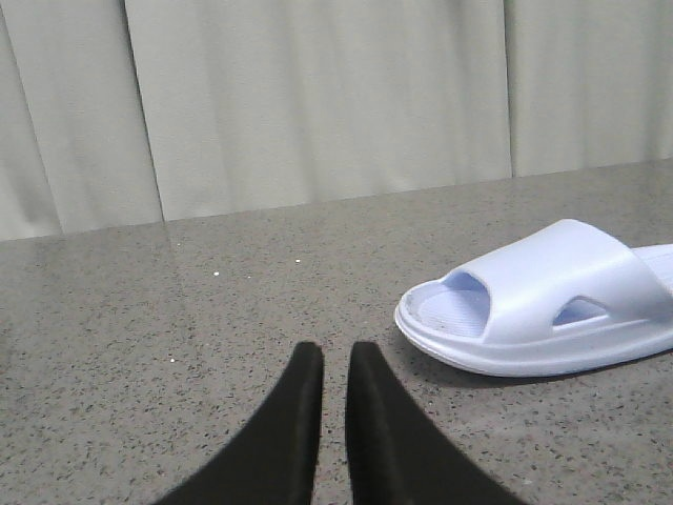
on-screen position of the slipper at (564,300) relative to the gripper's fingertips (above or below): above
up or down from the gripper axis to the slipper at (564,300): down
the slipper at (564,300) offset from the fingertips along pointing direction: 13.9 cm
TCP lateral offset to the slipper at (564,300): 11.9 cm to the right
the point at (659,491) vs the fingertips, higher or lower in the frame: lower
